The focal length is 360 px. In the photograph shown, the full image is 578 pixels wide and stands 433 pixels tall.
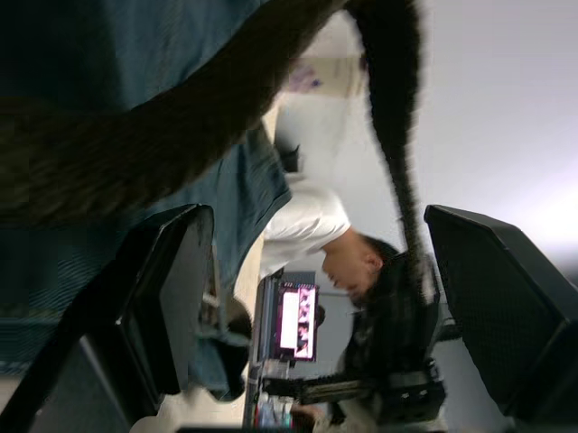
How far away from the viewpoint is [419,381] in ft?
0.62

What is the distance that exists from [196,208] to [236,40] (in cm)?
4.6

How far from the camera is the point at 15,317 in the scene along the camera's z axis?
0.09 metres

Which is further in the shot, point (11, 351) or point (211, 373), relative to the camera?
point (211, 373)

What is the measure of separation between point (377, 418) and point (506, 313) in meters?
0.15

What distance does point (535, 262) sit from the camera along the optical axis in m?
0.06

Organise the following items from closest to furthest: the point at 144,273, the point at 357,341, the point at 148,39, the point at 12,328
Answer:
the point at 144,273 < the point at 12,328 < the point at 148,39 < the point at 357,341

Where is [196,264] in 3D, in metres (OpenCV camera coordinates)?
(-0.021, 0.011, 0.081)

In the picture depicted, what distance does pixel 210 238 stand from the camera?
0.311 feet

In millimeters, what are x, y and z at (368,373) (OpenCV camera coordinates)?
(45, 88, 197)

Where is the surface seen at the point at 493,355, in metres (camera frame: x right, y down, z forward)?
(0.043, 0.029, 0.072)

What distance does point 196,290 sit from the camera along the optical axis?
3.23 inches

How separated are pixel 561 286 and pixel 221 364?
0.26 m

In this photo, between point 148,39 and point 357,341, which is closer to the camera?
point 148,39

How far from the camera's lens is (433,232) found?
0.10 m

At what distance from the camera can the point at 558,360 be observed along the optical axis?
0.186ft

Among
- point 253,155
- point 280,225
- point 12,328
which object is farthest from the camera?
point 280,225

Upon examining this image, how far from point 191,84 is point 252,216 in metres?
0.30

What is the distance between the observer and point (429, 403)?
188mm

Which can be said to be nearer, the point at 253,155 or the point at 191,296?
the point at 191,296

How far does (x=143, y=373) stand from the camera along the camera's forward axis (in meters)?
0.06

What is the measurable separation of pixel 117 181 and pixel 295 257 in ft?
3.14

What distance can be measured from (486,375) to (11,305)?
0.11 meters
